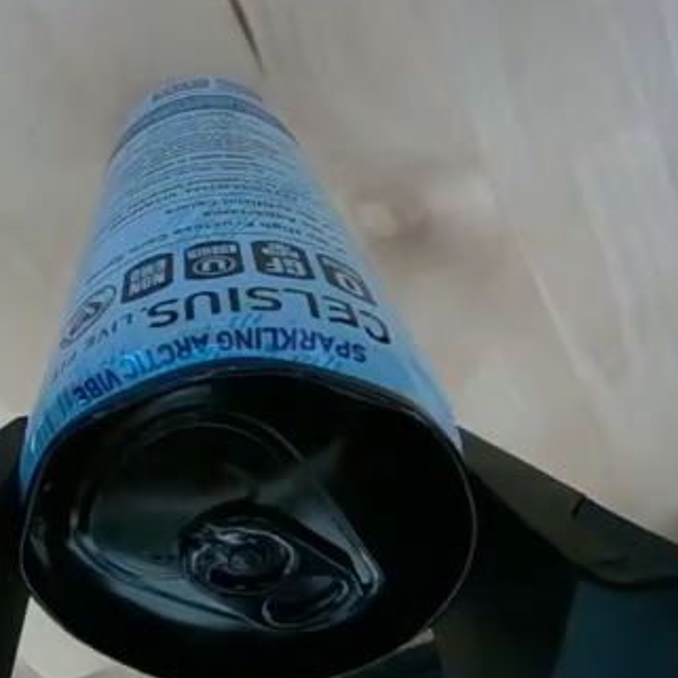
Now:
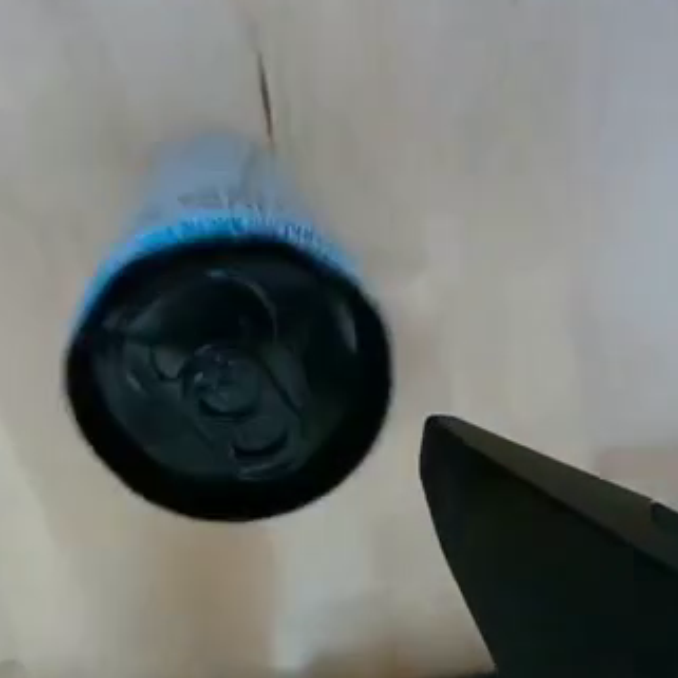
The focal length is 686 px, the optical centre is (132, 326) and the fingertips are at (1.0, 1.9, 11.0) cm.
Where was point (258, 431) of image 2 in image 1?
[299, 584]
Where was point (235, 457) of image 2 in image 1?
[275, 620]
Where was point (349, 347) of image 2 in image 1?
[399, 453]
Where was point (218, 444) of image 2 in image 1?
[248, 615]
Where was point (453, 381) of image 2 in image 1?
[541, 289]
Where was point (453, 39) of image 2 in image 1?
out of view
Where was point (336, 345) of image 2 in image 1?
[378, 454]
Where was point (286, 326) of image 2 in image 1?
[298, 460]
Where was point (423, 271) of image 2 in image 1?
[478, 165]
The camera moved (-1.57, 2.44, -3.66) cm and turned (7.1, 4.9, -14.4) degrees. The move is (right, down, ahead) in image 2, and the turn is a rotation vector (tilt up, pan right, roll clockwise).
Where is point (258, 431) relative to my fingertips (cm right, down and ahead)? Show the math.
Match in image 1: (299, 584)
Lens distortion: small
Without the rotation = (299, 584) rotated by (-7.1, -4.9, 14.4) degrees = (164, 710)
Disparity in y = 710 - 431 = 279 px
Pixels from centre = 710 - 326 = 384 px
Depth = (focal length × move down - pixels from centre × move ahead) / disparity = (686 × 2.44 - 384 × (-3.66)) / 279 = (1673.84 - (-1405.44)) / 279 = 3079.28 / 279 = 11.0 cm
Right of the camera = (x - centre x) × depth / focal length = (258 - 132) × 11.0 / 686 = 2.0 cm
Down from the camera = (y - centre y) × depth / focal length = (431 - 326) × 11.0 / 686 = 1.7 cm
From the fingertips = (right, down, depth) - fingertips = (2.0, 1.7, 11.0) - (1.0, 1.9, 11.0) = (1.0, -0.2, 0.0) cm
Between the fingers? yes
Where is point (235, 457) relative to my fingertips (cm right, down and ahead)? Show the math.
Match in image 1: (275, 620)
Lens distortion: small
Without the rotation = (275, 620) rotated by (-7.1, -4.9, 14.4) degrees = (130, 744)
Disparity in y = 744 - 457 = 287 px
Pixels from centre = 744 - 326 = 418 px
Depth = (focal length × move down - pixels from centre × move ahead) / disparity = (686 × 2.44 - 418 × (-3.66)) / 287 = (1673.84 - (-1529.88)) / 287 = 3203.72 / 287 = 11.2 cm
Right of the camera = (x - centre x) × depth / focal length = (235 - 132) × 11.2 / 686 = 1.7 cm
Down from the camera = (y - centre y) × depth / focal length = (457 - 326) × 11.2 / 686 = 2.1 cm
From the fingertips = (right, down, depth) - fingertips = (1.7, 2.1, 11.2) - (1.0, 1.9, 11.0) = (0.7, 0.2, 0.2) cm
Between the fingers? yes
